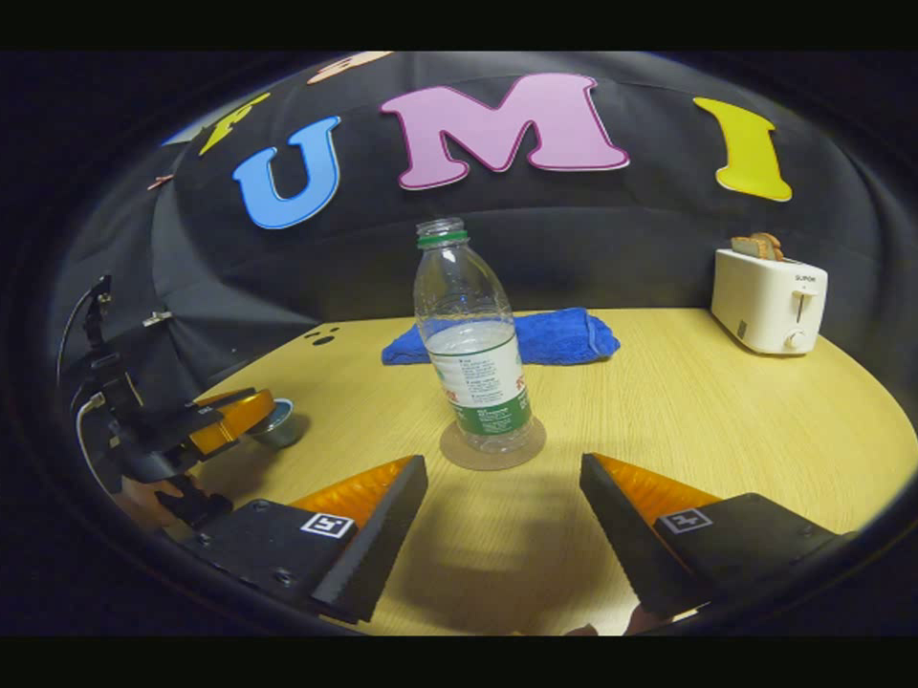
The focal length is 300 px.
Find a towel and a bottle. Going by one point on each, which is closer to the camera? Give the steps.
Towel: pixel (557, 336), depth: about 44.4 cm
Bottle: pixel (471, 354), depth: about 19.9 cm
Comparison: 19.9 < 44.4
Closer to the camera: bottle
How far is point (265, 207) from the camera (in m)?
0.449
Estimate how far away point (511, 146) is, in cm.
37.3
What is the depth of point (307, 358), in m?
0.546
